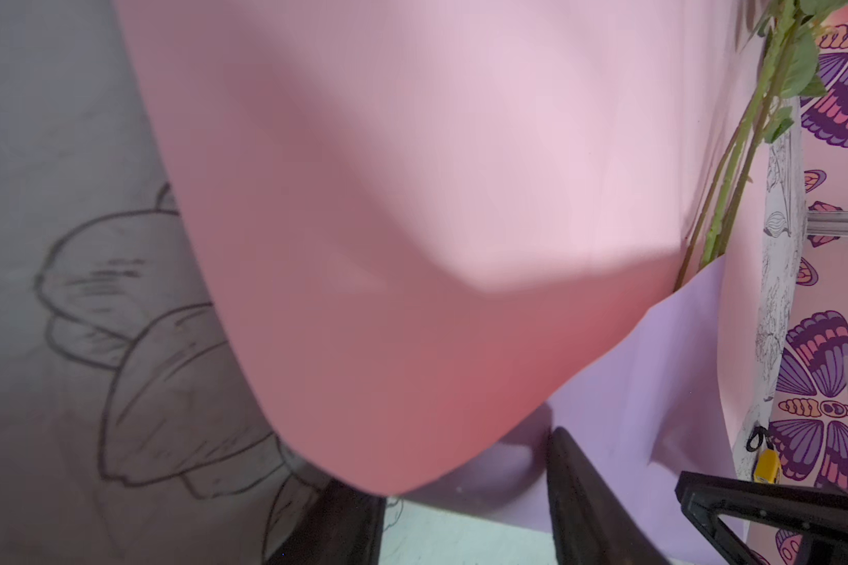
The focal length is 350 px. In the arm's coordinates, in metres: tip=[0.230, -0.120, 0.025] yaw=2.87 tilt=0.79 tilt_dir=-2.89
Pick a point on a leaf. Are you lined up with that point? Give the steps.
Leaf: pixel (803, 65)
Spot straight below the gripper: (430, 422)
Error right in the picture ≈ 0.382 m
Error up in the picture ≈ 0.182 m
Picture right, in the arm's axes = (cos(yaw), sin(yaw)) = (cos(2.87), sin(2.87)) = (-0.963, 0.268)
Picture up, in the arm's axes = (-sin(yaw), cos(yaw)) = (-0.268, -0.963)
Move = error right × picture right + error up × picture up = 0.382 × (-0.963, 0.268) + 0.182 × (-0.268, -0.963) = (-0.417, -0.073) m
Goal = tip + move = (0.230, -0.120) + (-0.417, -0.073) = (-0.187, -0.193) m
Distance to move = √((-0.417)² + (-0.073)²) = 0.423 m
Lined up (within 0.02 m)? 0.423 ≥ 0.02, so no
